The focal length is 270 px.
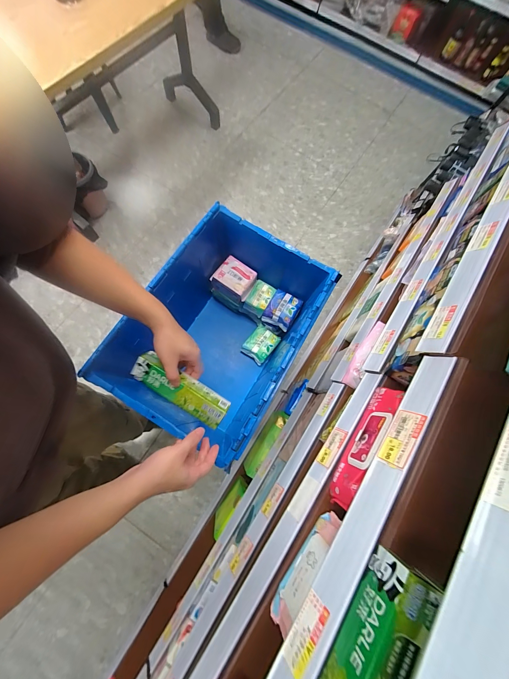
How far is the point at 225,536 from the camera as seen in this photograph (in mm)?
842

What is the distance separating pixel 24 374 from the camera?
33.8 centimetres

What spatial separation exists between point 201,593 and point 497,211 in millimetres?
1151

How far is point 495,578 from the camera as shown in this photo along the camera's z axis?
0.521 ft

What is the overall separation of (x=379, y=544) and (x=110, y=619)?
1.605 m

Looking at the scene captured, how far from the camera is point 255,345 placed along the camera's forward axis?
0.979 metres

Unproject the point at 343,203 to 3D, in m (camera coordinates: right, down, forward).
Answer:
(0.667, -1.014, 1.976)

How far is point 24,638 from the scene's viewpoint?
3.840 feet

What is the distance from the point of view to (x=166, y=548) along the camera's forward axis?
128.3 centimetres

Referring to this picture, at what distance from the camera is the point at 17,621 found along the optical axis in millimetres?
1178

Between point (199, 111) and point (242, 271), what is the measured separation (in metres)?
2.166

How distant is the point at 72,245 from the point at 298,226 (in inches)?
66.94

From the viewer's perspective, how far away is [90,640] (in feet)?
3.877

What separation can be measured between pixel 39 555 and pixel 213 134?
2.700 meters

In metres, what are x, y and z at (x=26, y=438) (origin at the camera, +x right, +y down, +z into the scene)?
(-0.318, 0.138, 0.369)

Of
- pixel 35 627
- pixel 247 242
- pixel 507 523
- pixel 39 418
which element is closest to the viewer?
pixel 507 523

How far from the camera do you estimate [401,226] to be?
1401mm

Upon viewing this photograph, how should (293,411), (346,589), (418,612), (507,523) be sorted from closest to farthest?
(507,523) → (418,612) → (346,589) → (293,411)

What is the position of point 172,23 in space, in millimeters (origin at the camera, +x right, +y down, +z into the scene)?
(-522, -2022, 1695)

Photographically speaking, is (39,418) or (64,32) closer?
(39,418)

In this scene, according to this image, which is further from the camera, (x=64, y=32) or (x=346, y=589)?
(x=64, y=32)

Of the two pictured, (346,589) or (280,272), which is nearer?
(346,589)

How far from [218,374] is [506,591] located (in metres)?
0.924
